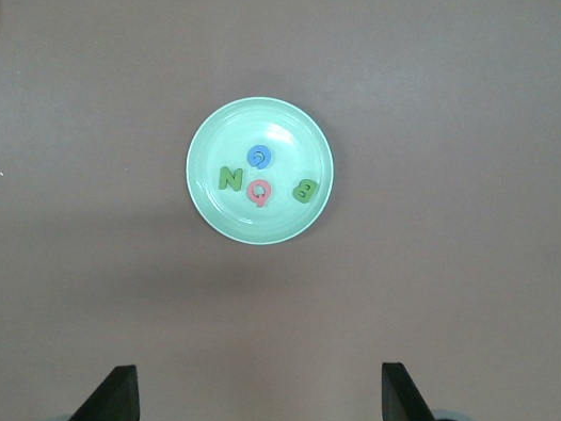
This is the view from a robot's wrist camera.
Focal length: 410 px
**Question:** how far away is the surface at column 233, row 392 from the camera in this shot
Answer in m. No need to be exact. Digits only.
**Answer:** 0.64

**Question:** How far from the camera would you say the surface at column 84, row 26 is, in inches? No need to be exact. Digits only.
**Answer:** 22

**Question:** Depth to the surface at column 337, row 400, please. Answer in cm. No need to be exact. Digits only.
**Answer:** 63

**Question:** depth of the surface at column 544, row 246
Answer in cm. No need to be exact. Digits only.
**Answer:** 58

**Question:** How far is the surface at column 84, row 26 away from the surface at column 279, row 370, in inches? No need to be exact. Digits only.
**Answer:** 22

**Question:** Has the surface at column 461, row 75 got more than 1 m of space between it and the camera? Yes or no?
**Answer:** no

